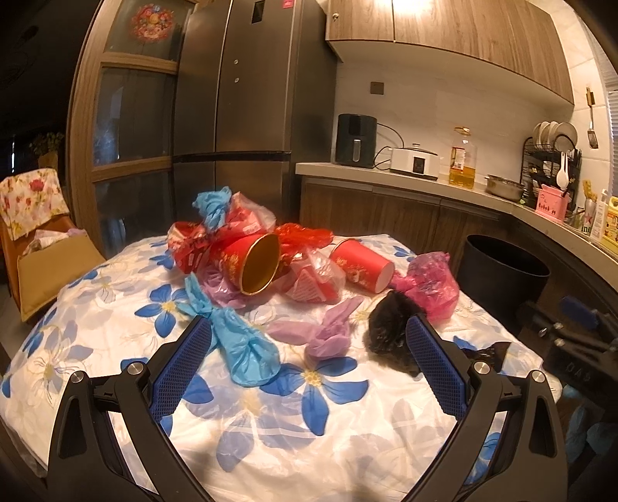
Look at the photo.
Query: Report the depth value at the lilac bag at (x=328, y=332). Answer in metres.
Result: 0.215 metres
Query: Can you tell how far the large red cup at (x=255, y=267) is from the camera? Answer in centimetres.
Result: 31.2 centimetres
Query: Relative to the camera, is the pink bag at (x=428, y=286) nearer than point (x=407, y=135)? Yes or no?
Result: yes
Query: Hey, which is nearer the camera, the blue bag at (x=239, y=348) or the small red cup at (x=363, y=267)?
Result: the blue bag
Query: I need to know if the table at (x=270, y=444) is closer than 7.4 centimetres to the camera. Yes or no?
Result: no
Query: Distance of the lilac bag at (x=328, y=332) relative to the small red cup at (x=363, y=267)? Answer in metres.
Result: 0.144 metres
